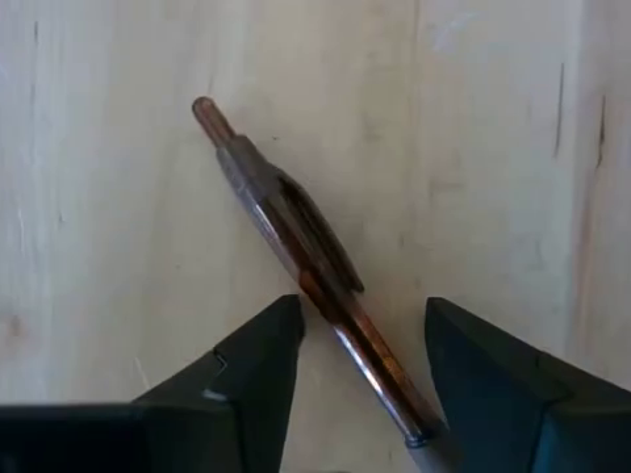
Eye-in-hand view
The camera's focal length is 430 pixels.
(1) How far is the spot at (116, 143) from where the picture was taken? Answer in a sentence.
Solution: I'd estimate 0.104 meters.
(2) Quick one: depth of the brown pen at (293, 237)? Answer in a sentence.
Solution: That's 0.099 meters.
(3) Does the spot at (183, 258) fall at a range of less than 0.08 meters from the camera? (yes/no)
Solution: no
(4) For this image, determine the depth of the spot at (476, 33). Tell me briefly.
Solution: Looks like 0.107 meters.
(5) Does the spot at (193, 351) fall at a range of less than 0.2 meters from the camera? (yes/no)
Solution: yes
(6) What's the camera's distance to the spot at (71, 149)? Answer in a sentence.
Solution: I'd estimate 0.103 meters.
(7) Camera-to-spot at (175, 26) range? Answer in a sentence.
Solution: It's 0.106 meters away.
